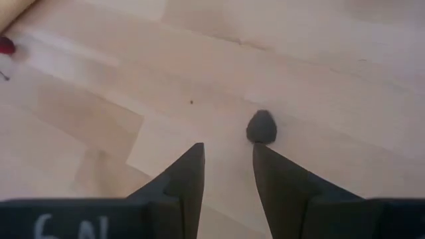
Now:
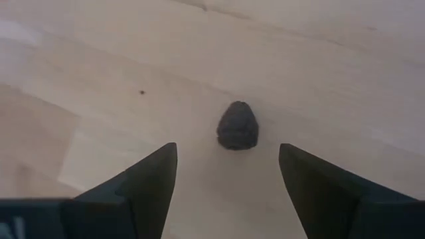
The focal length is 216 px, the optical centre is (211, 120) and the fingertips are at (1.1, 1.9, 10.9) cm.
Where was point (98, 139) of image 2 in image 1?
[157, 133]
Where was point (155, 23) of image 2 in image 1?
[202, 53]
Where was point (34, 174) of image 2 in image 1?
[108, 157]
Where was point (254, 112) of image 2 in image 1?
[273, 117]
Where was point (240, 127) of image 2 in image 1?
[261, 128]
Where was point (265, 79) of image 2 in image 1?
[283, 94]
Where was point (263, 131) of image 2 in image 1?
[280, 132]
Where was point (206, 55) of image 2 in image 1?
[239, 76]
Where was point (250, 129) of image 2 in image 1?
[269, 130]
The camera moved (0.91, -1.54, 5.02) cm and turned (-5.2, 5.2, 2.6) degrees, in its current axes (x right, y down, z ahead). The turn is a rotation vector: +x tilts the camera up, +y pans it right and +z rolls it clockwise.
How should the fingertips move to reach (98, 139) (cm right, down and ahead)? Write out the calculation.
Same point in image 1: (157, 133)
Lens distortion: small
Without the rotation = (157, 133) rotated by (5.2, -5.2, -2.6) degrees = (136, 116)
Disparity in x = 136 - 98 = 38 px
Pixels from centre = 136 - 211 = -75 px
Depth = (focal length × move right - pixels from centre × move ahead) / disparity = (216 × 0.91 - (-75) × 5.02) / 38 = (196.56 - (-376.5)) / 38 = 573.06 / 38 = 15.1 cm
Right of the camera = (x - centre x) × depth / focal length = (98 - 211) × 15.1 / 216 = -7.9 cm
Down from the camera = (y - centre y) × depth / focal length = (139 - 120) × 15.1 / 216 = 1.3 cm
Offset = (right, down, depth) - fingertips = (-7.9, 1.3, 15.1) - (1.1, 1.9, 10.9) = (-9.0, -0.6, 4.2) cm
Between the fingers? no
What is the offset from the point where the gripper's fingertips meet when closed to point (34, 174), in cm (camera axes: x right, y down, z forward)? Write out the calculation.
Same point in image 1: (108, 157)
Lens distortion: small
Without the rotation = (108, 157) rotated by (5.2, -5.2, -2.6) degrees = (86, 144)
Disparity in x = 86 - 34 = 52 px
Pixels from centre = 86 - 211 = -125 px
Depth = (focal length × move right - pixels from centre × move ahead) / disparity = (216 × 0.91 - (-125) × 5.02) / 52 = (196.56 - (-627.5)) / 52 = 824.06 / 52 = 15.8 cm
Right of the camera ≈ -13.2 cm
Down from the camera ≈ 4.1 cm
Offset = (right, down, depth) - fingertips = (-13.2, 4.1, 15.8) - (1.1, 1.9, 10.9) = (-14.3, 2.2, 4.9) cm
Between the fingers? no
